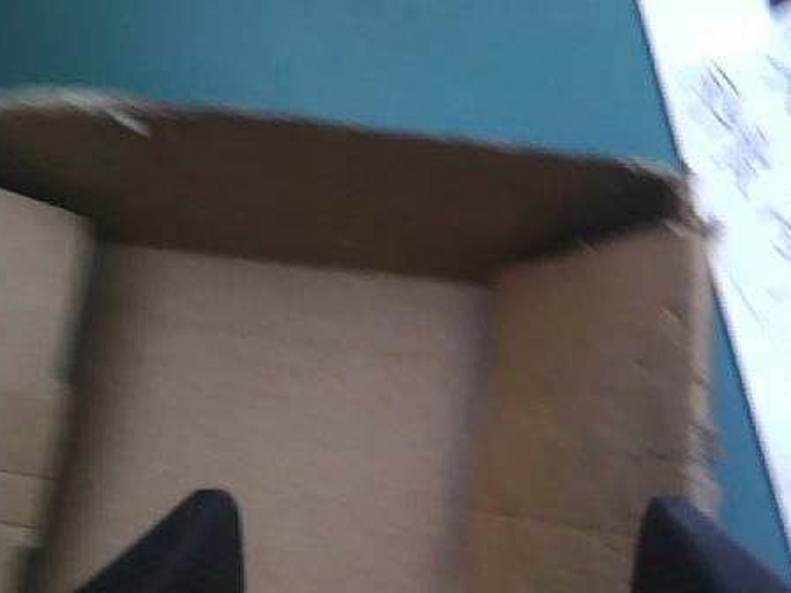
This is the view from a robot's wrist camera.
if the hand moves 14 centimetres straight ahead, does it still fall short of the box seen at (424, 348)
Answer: Yep
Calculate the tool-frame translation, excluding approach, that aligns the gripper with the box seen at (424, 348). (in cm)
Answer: Left 0.4 centimetres, then down 4.3 centimetres
